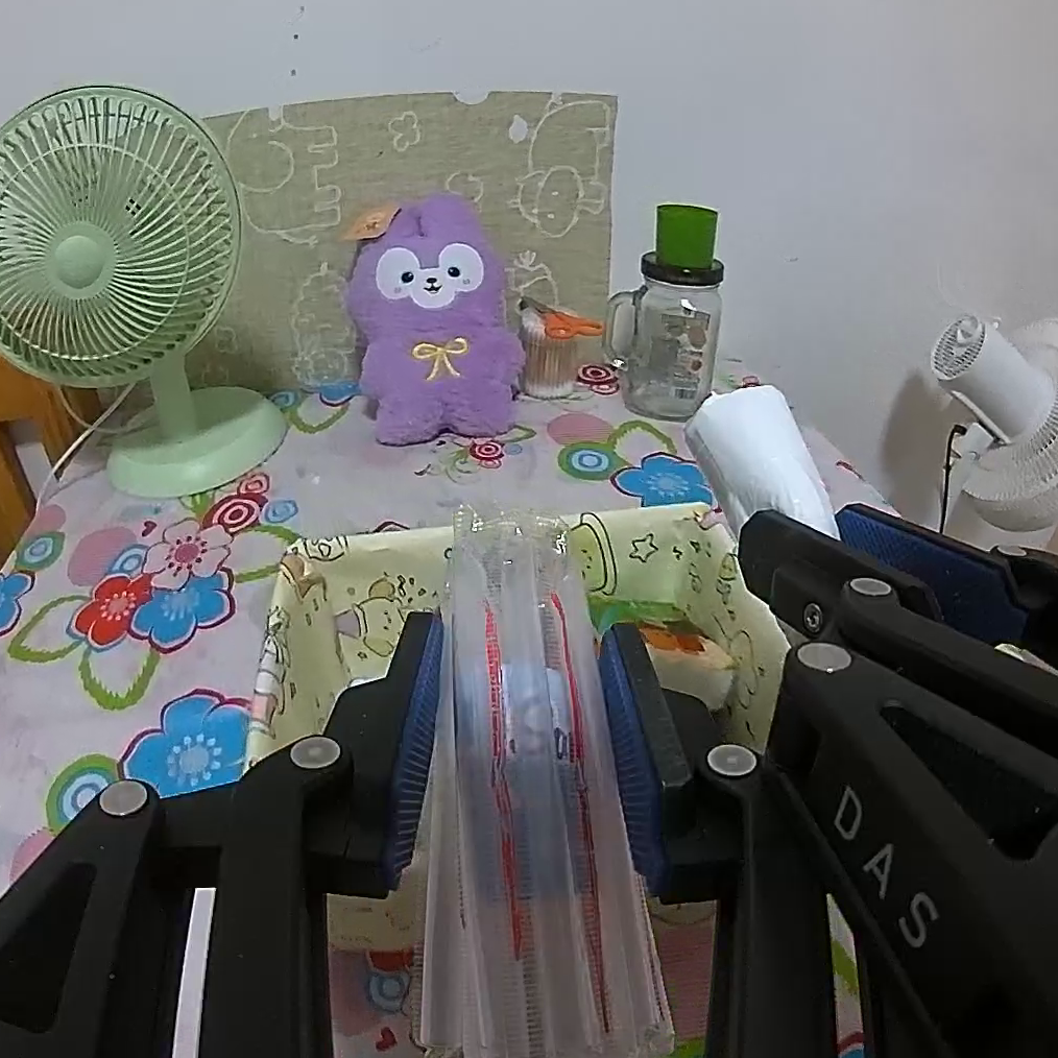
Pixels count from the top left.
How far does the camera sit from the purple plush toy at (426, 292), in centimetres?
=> 51.0cm.
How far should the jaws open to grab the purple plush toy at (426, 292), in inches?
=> 4.7in.
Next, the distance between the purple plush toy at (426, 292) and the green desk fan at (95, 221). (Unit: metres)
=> 0.271m.
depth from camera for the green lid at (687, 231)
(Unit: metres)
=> 0.484m.
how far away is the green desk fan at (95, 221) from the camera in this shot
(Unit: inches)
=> 12.3in.
